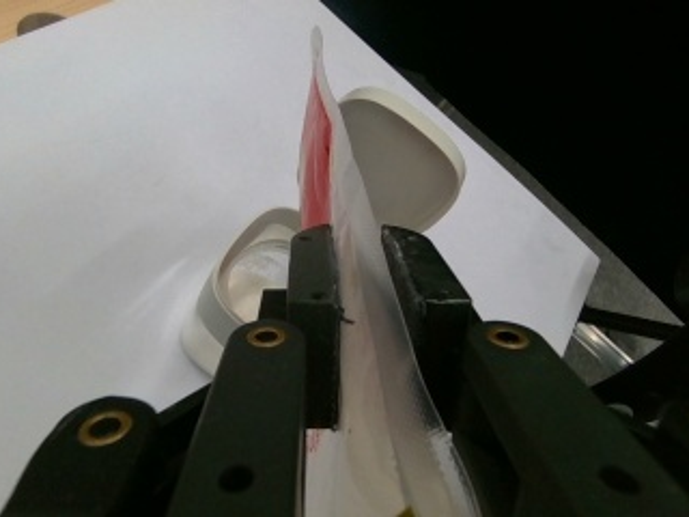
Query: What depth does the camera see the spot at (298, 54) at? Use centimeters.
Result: 45 centimeters.
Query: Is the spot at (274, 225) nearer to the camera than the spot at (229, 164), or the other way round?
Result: The spot at (274, 225).
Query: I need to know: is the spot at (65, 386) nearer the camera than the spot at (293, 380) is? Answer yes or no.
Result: No.
